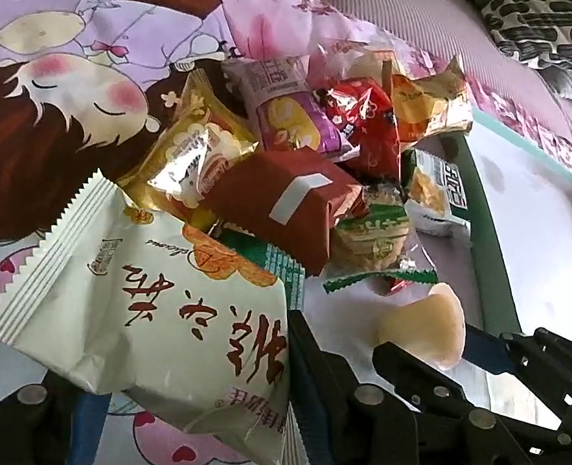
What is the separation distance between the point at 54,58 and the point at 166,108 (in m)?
0.084

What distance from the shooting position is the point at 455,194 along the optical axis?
0.265m

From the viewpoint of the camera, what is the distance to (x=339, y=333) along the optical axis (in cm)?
19.9

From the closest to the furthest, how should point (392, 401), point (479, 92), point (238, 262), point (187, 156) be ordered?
point (392, 401), point (238, 262), point (187, 156), point (479, 92)

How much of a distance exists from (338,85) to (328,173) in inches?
2.82

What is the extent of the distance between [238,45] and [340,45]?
8.2cm

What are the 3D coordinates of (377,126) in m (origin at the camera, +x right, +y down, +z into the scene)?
(0.060, -0.066, 0.243)

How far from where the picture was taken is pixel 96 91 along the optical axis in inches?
8.28

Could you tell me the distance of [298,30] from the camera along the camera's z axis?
349 mm

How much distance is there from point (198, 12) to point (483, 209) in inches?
10.76

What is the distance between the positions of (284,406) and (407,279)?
134mm

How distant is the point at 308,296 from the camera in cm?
20.2

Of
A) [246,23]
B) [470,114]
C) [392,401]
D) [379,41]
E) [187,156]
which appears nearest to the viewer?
[392,401]

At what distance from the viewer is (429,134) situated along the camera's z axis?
265mm

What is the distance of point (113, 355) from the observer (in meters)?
0.082

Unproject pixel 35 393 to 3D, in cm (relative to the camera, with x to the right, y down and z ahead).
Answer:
(-5.2, 3.6, 6.8)

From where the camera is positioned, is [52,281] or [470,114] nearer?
[52,281]

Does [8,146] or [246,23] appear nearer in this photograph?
[8,146]

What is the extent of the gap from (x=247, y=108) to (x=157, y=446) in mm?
198

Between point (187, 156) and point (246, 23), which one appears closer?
point (187, 156)

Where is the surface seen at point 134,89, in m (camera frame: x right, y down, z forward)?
(-0.092, -0.090, 0.224)

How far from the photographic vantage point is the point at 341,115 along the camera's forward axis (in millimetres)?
234

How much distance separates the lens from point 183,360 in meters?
0.088
